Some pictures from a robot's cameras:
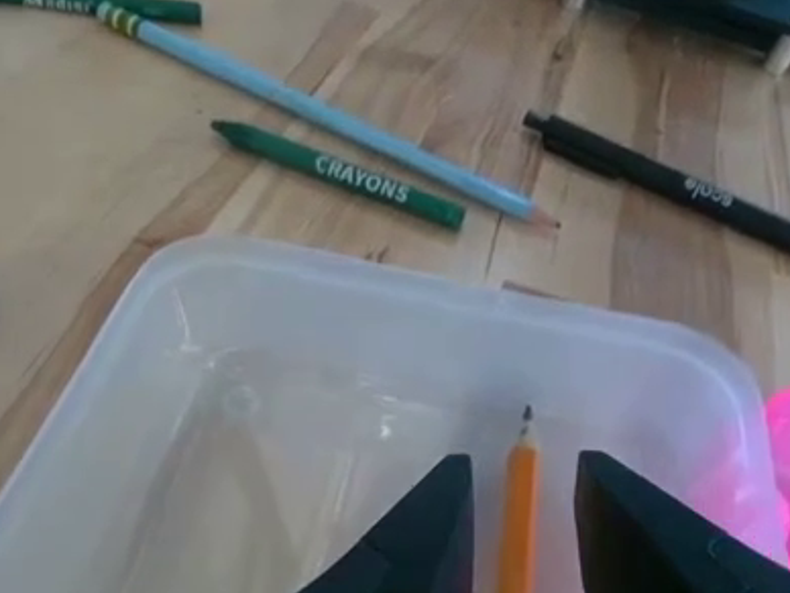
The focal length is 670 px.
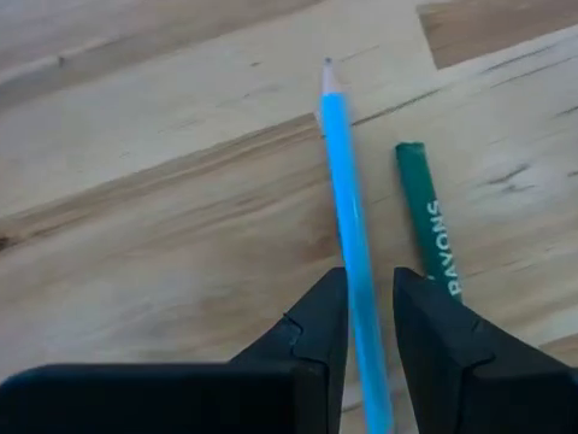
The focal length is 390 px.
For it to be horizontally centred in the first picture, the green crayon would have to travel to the right.
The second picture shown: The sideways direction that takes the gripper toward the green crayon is right.
